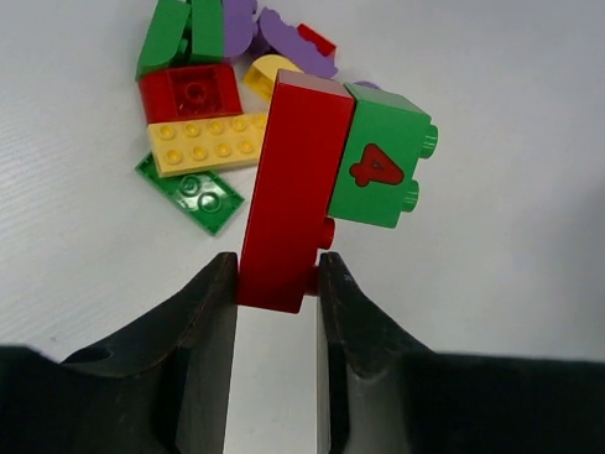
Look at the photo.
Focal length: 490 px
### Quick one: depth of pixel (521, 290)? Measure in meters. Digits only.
0.405

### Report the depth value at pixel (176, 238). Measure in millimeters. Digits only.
304

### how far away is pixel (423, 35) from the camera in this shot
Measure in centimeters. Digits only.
38.5

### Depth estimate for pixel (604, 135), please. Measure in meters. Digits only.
0.454

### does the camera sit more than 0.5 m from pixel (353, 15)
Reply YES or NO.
NO

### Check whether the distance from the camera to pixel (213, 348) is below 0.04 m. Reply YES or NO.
NO

